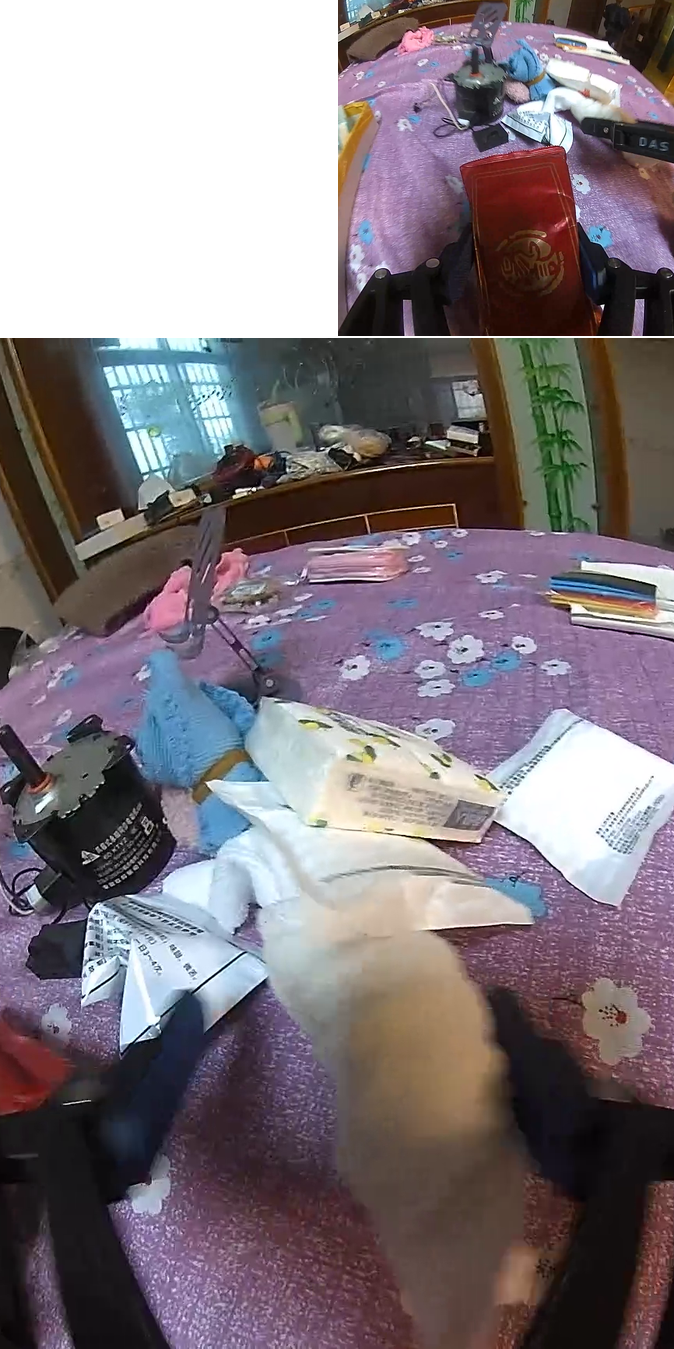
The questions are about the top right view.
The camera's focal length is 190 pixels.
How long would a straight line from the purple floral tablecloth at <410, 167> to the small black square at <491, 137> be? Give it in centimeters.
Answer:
8.8 cm
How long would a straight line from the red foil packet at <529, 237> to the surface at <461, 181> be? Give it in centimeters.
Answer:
8.6 cm
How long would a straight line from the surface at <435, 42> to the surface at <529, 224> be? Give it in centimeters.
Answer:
49.4 cm
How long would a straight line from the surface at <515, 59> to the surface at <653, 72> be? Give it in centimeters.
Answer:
219.4 cm
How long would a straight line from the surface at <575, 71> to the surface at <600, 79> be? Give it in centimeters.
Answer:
13.1 cm
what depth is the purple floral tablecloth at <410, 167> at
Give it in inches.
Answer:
6.7 in
